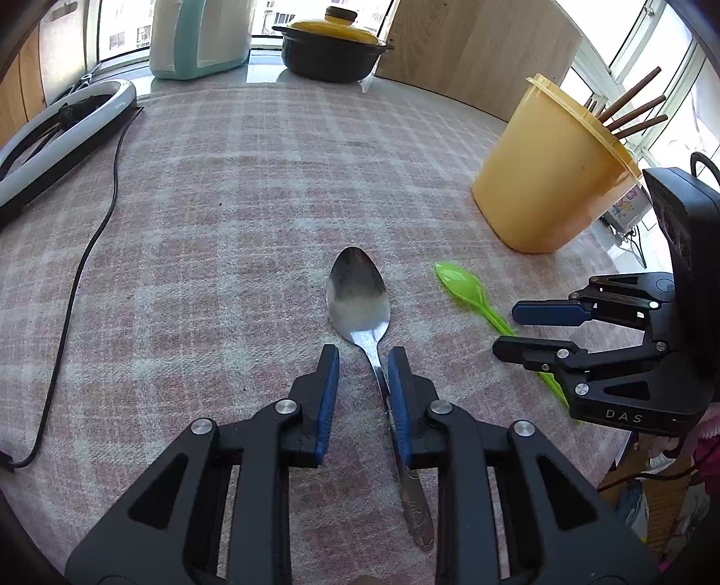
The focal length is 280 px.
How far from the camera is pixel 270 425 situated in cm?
6.6

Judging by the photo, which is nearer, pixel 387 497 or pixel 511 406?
pixel 387 497

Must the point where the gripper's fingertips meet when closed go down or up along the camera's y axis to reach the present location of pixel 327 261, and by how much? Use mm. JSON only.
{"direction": "up", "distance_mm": 48}

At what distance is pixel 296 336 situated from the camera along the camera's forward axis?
0.13 m

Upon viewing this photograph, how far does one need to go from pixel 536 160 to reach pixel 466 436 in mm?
205

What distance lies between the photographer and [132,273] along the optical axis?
0.11 m

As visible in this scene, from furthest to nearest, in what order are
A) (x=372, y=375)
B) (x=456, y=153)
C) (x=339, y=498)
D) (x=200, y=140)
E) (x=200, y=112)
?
(x=456, y=153) > (x=200, y=112) > (x=200, y=140) > (x=372, y=375) > (x=339, y=498)

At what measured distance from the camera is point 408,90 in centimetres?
42.4

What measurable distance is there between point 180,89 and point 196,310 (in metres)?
0.32

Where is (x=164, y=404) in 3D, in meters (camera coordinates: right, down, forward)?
(-0.088, 0.053, 0.092)

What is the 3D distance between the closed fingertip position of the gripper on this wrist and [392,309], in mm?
37

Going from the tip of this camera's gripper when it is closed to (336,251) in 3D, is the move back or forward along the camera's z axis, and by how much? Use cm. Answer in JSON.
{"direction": "forward", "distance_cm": 3.4}

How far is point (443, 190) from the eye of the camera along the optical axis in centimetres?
24.0

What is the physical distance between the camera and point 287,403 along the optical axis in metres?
0.08

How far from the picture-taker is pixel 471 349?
15.7 cm

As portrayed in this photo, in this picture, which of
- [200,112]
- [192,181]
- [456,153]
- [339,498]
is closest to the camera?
[339,498]

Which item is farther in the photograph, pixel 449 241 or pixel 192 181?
pixel 449 241

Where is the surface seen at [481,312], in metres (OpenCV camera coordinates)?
(0.081, 0.019, 0.175)

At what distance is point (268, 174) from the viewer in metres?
0.18

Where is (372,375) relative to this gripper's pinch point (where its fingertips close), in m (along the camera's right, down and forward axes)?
(0.006, 0.010, 0.001)

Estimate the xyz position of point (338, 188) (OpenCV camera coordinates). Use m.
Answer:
(-0.017, -0.070, 0.195)

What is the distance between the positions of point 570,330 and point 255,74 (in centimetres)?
49.8

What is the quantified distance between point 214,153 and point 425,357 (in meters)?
0.21

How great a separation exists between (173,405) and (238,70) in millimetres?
433

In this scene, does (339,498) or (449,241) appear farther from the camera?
(449,241)

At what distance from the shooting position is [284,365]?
12.1 cm

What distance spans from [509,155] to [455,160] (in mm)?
102
